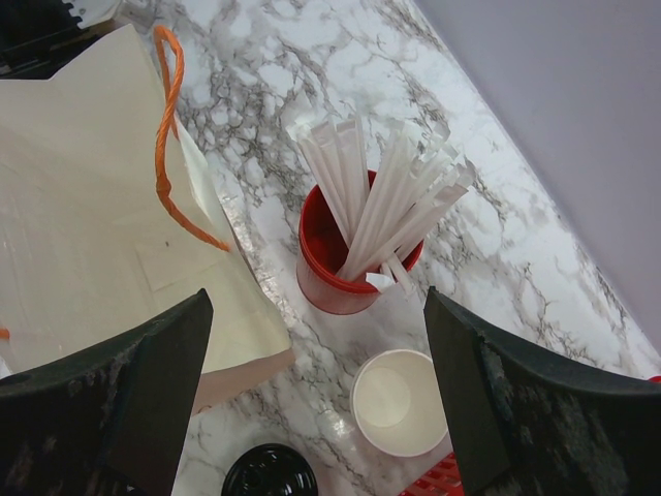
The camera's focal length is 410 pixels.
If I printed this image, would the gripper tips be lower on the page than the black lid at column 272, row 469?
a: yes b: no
b
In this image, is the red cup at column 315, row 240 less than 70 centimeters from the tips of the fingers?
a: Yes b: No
a
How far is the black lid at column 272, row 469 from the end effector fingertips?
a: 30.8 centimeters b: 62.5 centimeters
a
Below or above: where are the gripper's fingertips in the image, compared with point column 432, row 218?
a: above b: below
b
